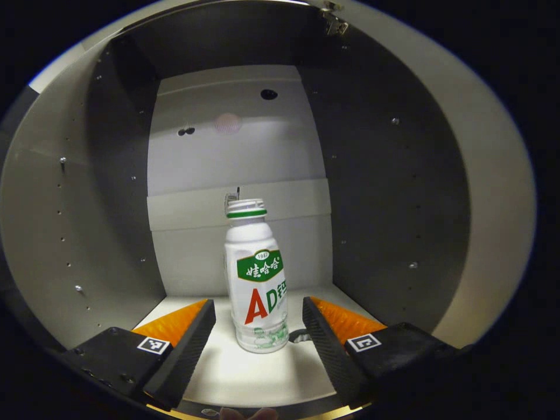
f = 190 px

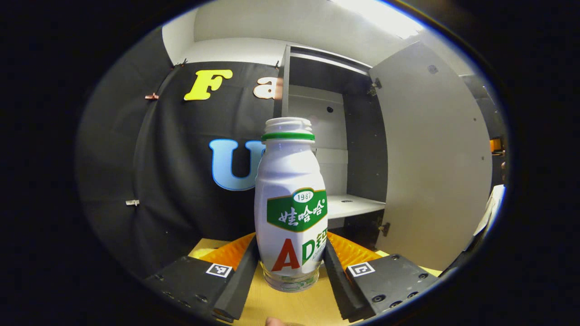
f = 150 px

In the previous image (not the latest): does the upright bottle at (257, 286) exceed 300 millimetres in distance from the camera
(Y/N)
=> N.
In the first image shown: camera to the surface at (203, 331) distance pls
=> Approximately 96 millimetres.
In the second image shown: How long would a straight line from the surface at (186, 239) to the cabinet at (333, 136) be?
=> Approximately 654 millimetres.
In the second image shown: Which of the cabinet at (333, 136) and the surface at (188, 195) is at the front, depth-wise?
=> The cabinet at (333, 136).
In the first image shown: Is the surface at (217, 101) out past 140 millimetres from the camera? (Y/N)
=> Y.
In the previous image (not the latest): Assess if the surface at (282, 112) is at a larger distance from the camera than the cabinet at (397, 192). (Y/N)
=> Y.
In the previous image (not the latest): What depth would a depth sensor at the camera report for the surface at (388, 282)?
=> Approximately 181 millimetres.
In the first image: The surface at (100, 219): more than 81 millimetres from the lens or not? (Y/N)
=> Y.
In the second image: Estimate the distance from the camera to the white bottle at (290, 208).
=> Approximately 80 millimetres.
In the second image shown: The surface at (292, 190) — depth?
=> Approximately 80 millimetres.
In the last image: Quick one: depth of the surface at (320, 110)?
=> Approximately 314 millimetres.
